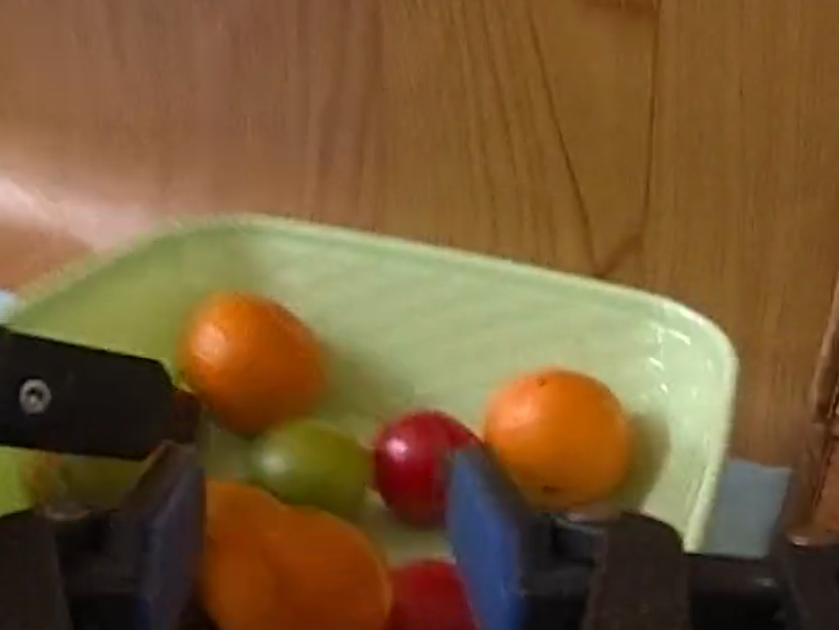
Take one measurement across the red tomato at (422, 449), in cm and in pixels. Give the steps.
Actual size: about 2.8 cm
Edge pixels: (394, 516), (438, 412)
Apparent size = sqrt((438 - 394)^2 + (516 - 412)^2) = 113 px
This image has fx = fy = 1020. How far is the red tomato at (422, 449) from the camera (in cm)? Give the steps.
Depth = focal length * actual size / apparent size = 1020 * 2.8 / 113 = 25.3 cm
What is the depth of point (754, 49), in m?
0.269
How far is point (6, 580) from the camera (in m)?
0.080
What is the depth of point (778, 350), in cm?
29.1
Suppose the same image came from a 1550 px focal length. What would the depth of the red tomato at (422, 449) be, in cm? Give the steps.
Depth = focal length * actual size / apparent size = 1550 * 2.8 / 113 = 38.4 cm
